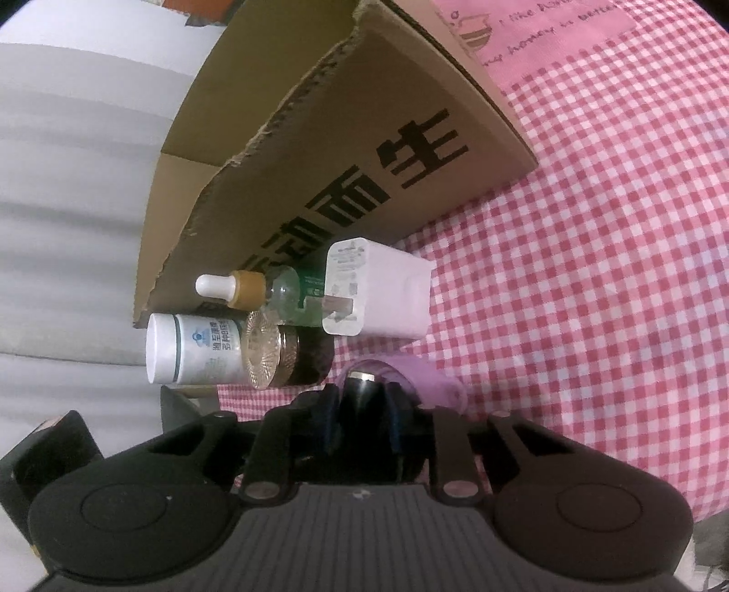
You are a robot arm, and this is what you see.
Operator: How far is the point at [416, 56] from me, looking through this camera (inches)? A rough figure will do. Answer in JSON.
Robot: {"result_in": 3}
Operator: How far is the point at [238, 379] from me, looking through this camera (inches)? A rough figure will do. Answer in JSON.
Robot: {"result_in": 10}
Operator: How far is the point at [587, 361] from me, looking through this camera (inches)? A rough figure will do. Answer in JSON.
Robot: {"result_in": 5}
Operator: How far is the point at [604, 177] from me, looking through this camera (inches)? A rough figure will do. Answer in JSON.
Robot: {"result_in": 4}
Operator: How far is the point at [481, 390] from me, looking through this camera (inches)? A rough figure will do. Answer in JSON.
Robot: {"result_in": 6}
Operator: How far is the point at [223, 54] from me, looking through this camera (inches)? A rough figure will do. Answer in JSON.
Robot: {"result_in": 9}
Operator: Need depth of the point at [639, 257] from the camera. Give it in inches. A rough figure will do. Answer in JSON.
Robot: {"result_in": 4}
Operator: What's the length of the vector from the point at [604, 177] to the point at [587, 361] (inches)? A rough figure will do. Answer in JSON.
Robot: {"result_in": 3}
